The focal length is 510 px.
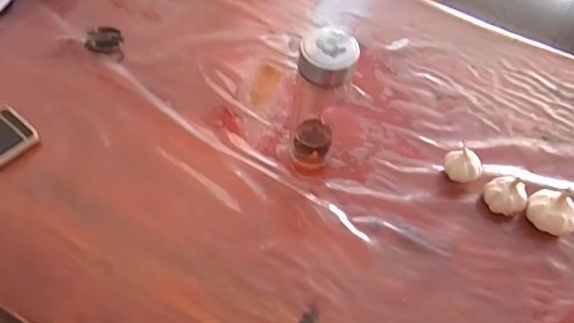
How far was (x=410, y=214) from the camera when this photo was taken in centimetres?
67.1

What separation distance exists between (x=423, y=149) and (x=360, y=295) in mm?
242

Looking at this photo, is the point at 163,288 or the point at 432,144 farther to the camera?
the point at 432,144

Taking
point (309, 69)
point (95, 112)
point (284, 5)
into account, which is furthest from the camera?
point (284, 5)

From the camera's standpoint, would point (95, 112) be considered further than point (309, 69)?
Yes

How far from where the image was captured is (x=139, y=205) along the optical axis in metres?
0.64

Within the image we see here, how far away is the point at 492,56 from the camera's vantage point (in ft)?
2.81

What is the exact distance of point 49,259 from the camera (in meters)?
0.59

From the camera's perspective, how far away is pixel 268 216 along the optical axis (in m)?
0.64

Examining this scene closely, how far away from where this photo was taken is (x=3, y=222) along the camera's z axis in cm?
61.0

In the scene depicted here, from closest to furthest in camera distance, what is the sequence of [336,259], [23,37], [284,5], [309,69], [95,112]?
[309,69] → [336,259] → [95,112] → [23,37] → [284,5]

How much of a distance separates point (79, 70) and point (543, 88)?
2.402 ft

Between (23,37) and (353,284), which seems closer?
(353,284)

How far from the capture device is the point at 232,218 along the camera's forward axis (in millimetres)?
638

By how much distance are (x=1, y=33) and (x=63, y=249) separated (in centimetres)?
41.3

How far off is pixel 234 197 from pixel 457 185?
1.001 ft

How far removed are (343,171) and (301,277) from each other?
16.9cm

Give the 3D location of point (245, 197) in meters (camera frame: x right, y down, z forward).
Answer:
(-0.053, 0.047, 0.656)

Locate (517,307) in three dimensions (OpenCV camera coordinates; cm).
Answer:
(27.4, 17.4, 60.6)

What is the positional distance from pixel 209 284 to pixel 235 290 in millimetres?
31

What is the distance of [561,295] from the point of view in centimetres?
62.8

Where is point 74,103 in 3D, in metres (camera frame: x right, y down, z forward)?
(-0.306, -0.083, 0.730)

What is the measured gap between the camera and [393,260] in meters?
0.63
